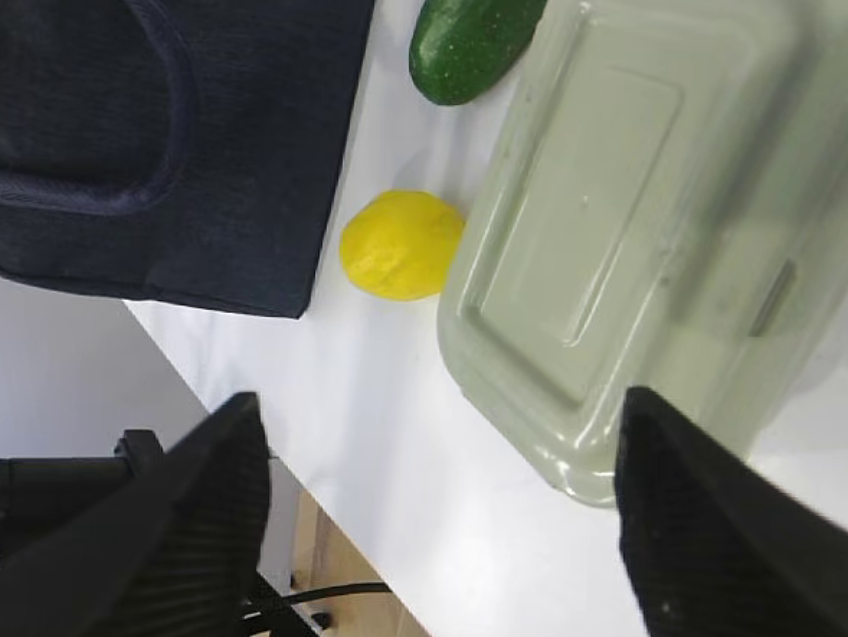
**Where is the cucumber located with respect to the camera? Answer as x, y, z in m, with axes x forward, y left, z up.**
0.271, -0.014, 0.105

**Tell me the x, y, z offset in m from the gripper's fingertips to the lemon, along camera axes x forward, y left, z up.**
0.172, 0.018, 0.042

